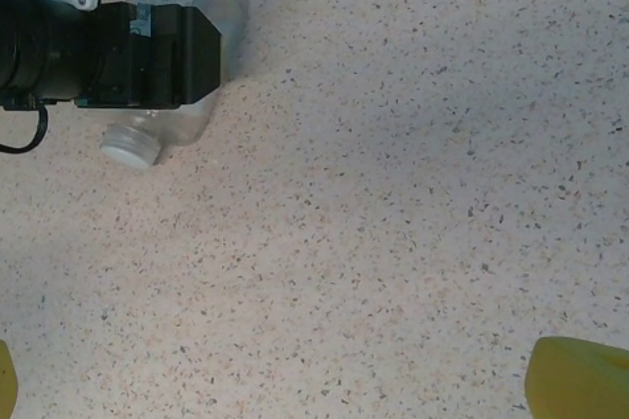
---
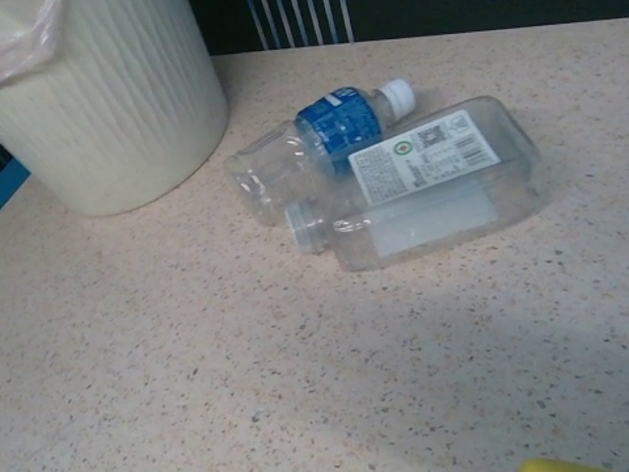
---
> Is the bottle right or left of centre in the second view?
Right.
